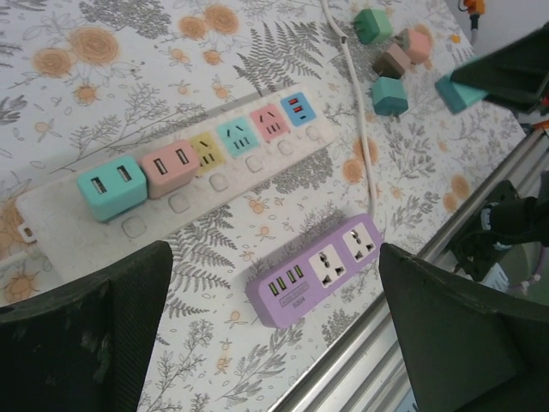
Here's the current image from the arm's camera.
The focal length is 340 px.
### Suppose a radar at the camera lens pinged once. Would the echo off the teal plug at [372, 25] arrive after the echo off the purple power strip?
yes

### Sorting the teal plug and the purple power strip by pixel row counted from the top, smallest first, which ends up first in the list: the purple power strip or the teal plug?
the teal plug

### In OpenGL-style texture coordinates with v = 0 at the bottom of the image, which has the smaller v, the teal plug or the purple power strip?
the purple power strip

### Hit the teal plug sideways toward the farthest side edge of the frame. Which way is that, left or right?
left

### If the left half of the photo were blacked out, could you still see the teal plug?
yes

